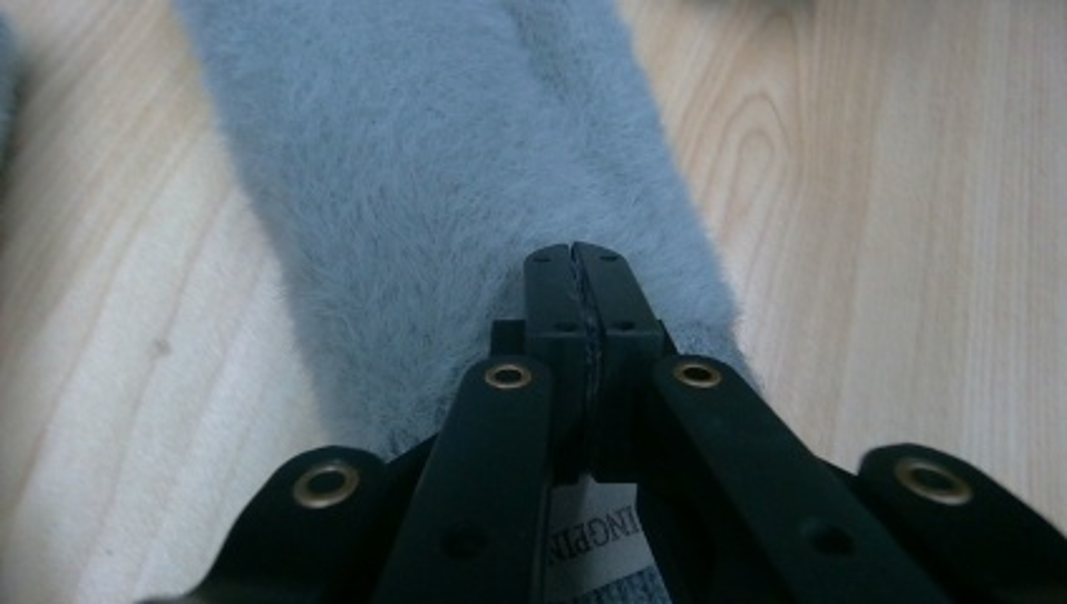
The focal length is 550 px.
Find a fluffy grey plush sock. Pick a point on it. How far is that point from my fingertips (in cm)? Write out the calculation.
Where the fingertips would meet: pixel (582, 311), depth ≈ 11.2 cm
Fluffy grey plush sock: pixel (441, 124), depth ≈ 13.0 cm
Ahead = object depth − fingertip depth = 13.0 − 11.2 = 1.8 cm
Right of the fingertips ≈ -3.2 cm
Down from the fingertips ≈ -4.4 cm
Distance = √(ahead² + right² + down²) = √(1.8² + (-3.2)² + (-4.4)²) = 5.7 cm
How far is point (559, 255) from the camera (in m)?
0.11
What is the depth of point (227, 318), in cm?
12.4
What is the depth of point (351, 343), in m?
0.11
